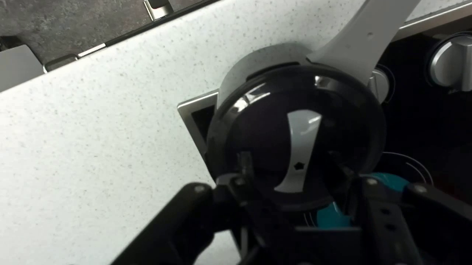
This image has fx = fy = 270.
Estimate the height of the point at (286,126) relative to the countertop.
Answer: ~4.0 inches.
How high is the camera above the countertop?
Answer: ~9.3 inches.
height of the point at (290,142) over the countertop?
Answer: ~4.0 inches.
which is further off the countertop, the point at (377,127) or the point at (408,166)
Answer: The point at (377,127).
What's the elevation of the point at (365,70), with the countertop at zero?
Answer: ~3.0 inches.
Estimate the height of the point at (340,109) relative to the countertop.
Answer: ~3.9 inches.
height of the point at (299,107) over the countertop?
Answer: ~4.0 inches.
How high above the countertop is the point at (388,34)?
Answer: ~3.1 inches.
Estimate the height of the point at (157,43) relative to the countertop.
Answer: ~0.0 inches.
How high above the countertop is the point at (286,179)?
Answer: ~4.0 inches.
